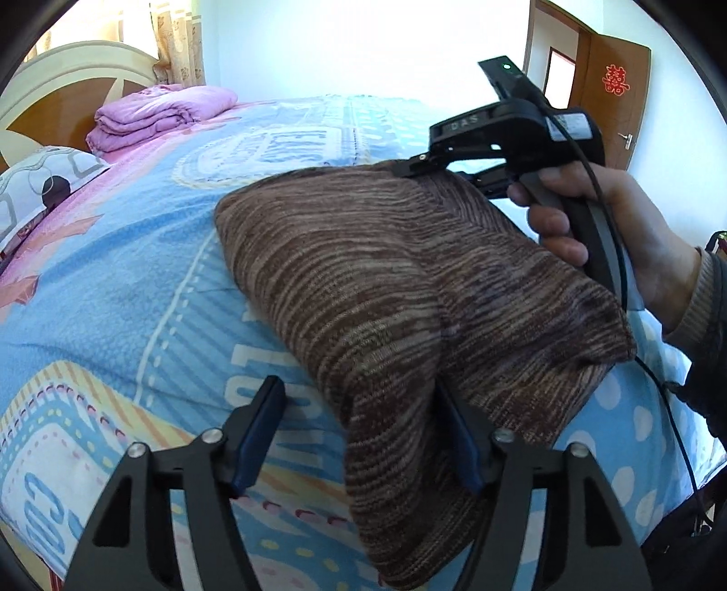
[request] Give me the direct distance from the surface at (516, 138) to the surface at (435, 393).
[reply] Estimated: 16.5 centimeters.
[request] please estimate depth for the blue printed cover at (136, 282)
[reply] The camera is 15.4 centimeters from the blue printed cover at (136, 282).
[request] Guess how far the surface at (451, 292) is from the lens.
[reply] About 12.1 centimeters from the camera.
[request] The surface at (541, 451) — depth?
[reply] Roughly 6.3 centimeters from the viewpoint.
